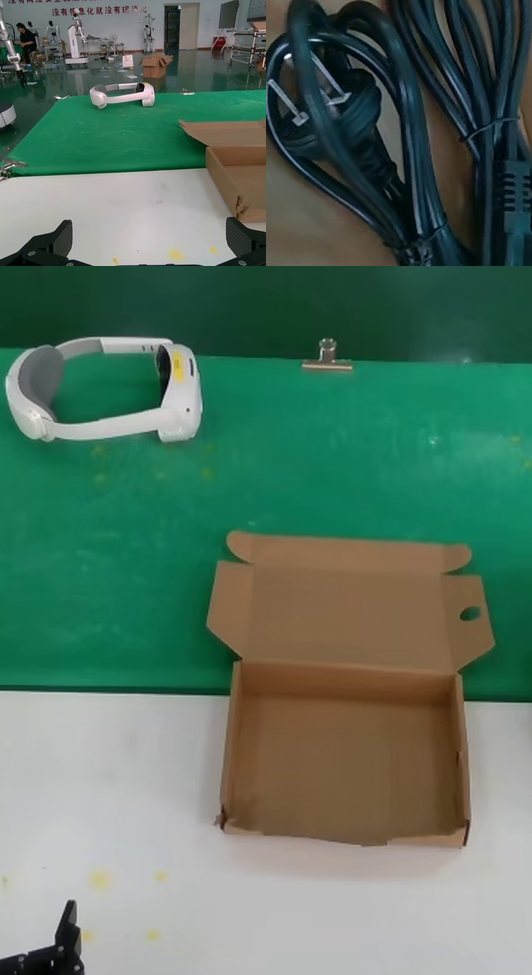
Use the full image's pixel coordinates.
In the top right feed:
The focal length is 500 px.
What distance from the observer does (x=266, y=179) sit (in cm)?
19.7

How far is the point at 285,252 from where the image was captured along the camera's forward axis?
0.659 ft

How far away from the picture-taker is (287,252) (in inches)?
7.92

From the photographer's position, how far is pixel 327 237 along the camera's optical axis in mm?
208

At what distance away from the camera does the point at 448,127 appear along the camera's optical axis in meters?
0.225

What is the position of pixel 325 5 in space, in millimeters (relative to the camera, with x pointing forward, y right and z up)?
(206, -30, 52)

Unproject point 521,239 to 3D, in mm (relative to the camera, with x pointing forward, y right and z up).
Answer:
(194, 48, -42)

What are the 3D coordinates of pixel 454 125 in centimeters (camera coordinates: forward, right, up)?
(21.5, 2.4, 0.3)

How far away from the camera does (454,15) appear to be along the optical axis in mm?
207

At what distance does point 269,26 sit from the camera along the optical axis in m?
0.196

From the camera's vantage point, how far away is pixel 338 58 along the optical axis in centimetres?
17.9

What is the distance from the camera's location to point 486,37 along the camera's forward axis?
0.224m
